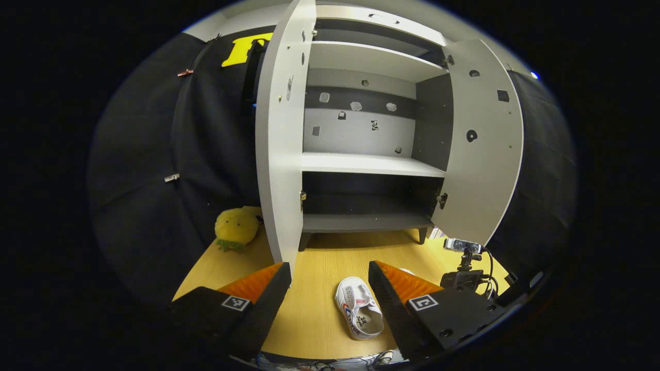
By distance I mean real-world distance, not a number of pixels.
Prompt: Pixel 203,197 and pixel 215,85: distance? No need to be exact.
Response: Roughly 73 centimeters.

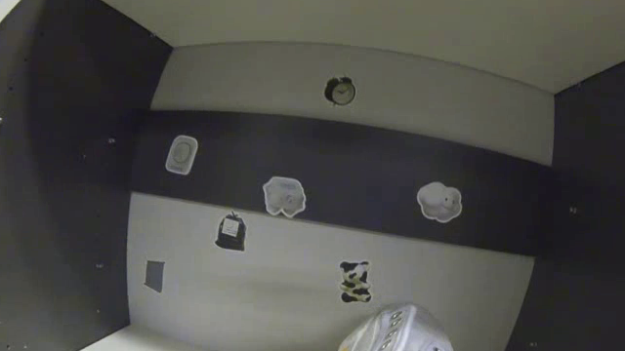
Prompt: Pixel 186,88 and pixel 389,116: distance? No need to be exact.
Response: Roughly 25 centimeters.

